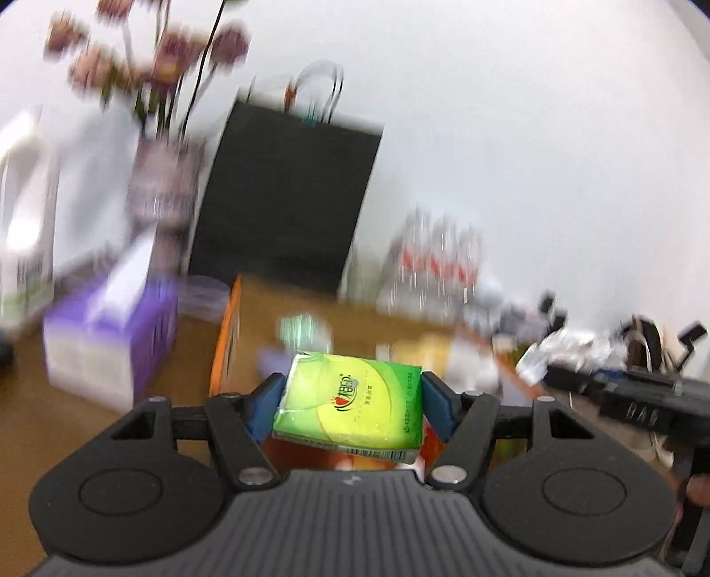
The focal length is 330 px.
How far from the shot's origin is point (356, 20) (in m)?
0.491

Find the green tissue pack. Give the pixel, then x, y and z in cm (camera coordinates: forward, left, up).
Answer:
(350,406), at (13.8, 0.1, -4.7)

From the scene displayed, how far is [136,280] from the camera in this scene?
0.255 meters

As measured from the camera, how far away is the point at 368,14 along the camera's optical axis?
48.8 cm

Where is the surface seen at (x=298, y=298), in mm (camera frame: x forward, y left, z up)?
(427, 72, 0)

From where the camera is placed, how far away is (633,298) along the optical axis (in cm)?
86.9

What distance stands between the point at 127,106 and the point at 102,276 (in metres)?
0.380

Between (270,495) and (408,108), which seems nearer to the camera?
(270,495)

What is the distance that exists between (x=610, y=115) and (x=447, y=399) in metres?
1.049

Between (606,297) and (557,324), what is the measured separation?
1.091ft

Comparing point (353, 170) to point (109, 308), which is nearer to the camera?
point (109, 308)

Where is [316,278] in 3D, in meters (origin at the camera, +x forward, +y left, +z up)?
(0.549, 0.062, 0.033)

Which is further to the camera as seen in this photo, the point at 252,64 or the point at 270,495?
the point at 252,64

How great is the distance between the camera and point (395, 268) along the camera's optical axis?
2.122 ft

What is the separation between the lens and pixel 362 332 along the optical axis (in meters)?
0.460

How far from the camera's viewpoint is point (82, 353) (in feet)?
0.665

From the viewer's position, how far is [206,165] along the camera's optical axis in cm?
51.1

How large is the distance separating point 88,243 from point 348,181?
1.892ft
